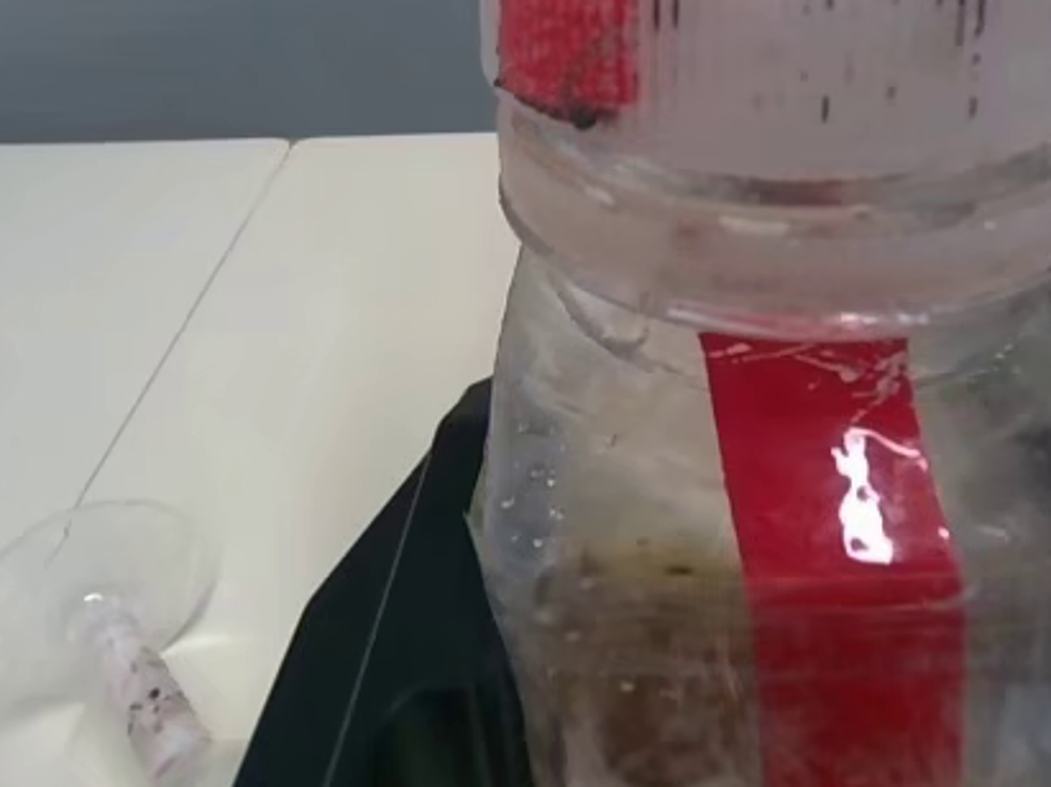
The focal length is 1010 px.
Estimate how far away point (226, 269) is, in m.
0.501
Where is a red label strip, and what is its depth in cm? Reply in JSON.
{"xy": [850, 565], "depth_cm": 5.6}
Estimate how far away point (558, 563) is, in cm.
6.0
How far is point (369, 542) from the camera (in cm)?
6.8
